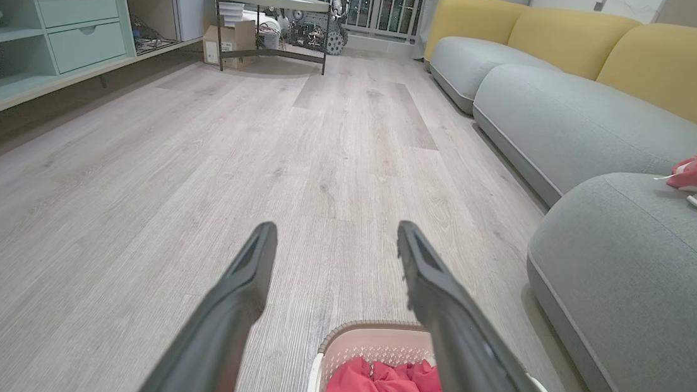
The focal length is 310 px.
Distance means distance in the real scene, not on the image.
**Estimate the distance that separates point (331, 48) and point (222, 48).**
1.34 m.

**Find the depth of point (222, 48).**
2.01 m.

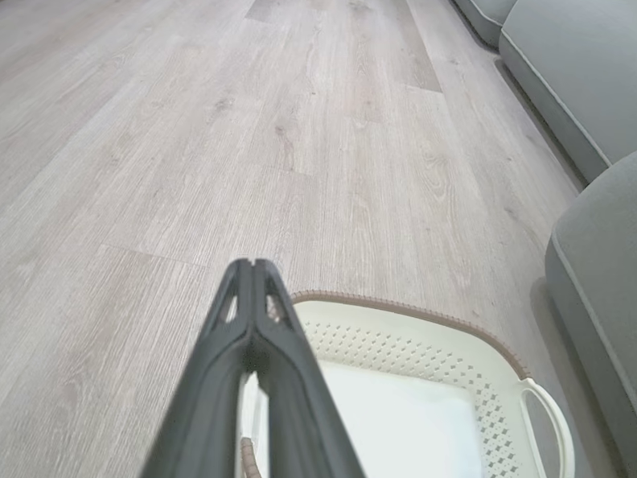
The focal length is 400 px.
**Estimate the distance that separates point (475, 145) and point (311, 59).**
0.60 m.

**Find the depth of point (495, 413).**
0.48 m.

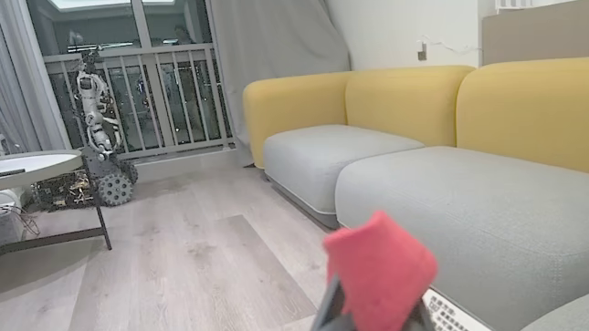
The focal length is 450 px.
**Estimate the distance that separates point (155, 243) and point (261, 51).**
2.05 m.

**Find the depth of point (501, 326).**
0.91 m.

